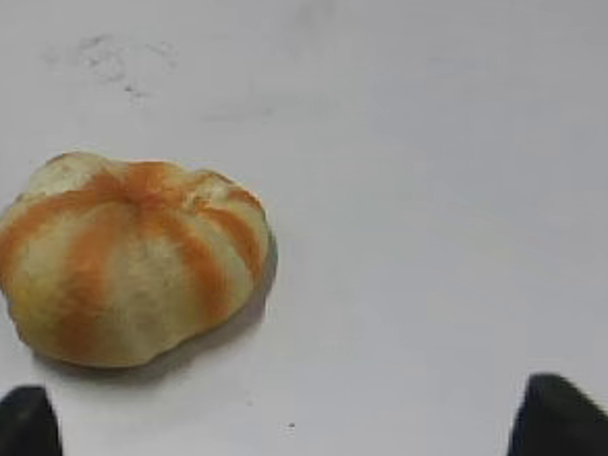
For the surface at (337, 374) versus the surface at (268, 156), the deeper object is the surface at (268, 156).
The surface at (420, 403) lies at a distance from the surface at (268, 156) of about 143 mm.
In the real scene, the surface at (337, 374) and the surface at (13, 274) are separated by 126 mm, point to point.
The Euclidean distance from the surface at (194, 226) to the surface at (69, 380) measures 79 mm.
The distance from the camera to the surface at (233, 187) is 403 mm.
Looking through the camera, the surface at (194, 226) is about 376 mm away.
The range from the camera to the surface at (13, 274) is 371 mm.
The camera sees the surface at (69, 380) at a depth of 391 mm.
